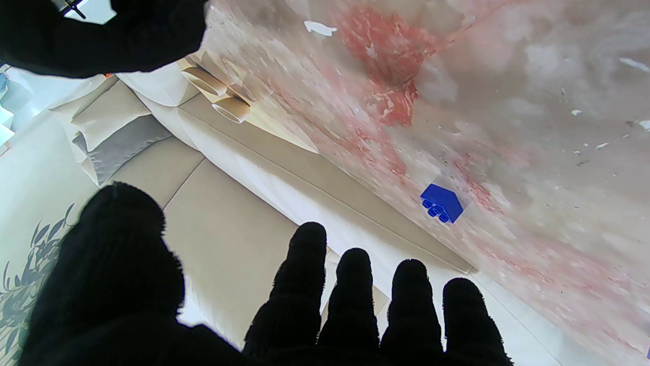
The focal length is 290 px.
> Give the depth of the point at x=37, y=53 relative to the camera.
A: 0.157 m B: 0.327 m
A
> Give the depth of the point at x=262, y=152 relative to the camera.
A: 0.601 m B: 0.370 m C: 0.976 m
A
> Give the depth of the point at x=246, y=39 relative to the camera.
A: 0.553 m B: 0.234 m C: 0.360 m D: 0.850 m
C
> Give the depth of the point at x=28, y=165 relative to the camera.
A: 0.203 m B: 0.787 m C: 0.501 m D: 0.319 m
B
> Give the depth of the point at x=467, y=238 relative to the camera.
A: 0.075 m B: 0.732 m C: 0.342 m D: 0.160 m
C
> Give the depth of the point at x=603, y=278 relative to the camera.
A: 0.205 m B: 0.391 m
A
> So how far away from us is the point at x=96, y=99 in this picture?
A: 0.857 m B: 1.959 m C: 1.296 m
A
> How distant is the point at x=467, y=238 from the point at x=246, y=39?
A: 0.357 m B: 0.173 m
A
